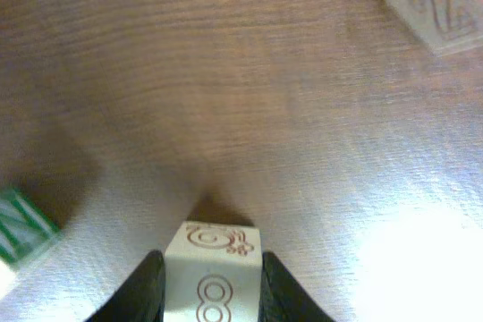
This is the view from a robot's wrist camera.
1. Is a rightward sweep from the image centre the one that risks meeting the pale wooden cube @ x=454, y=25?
yes
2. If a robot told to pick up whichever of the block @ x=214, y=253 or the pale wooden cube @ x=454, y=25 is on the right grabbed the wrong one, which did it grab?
the block
